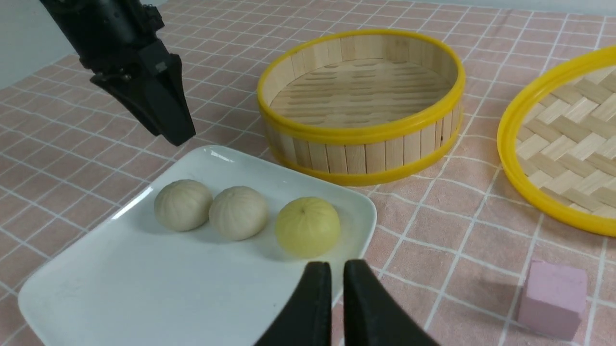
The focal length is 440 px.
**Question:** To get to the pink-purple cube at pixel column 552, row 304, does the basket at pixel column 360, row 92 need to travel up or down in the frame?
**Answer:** down

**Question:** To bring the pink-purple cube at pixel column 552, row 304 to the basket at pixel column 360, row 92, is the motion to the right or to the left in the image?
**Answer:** left

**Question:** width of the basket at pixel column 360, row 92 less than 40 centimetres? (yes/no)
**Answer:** yes

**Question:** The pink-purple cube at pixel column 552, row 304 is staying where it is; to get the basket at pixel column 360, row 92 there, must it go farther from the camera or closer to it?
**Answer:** closer

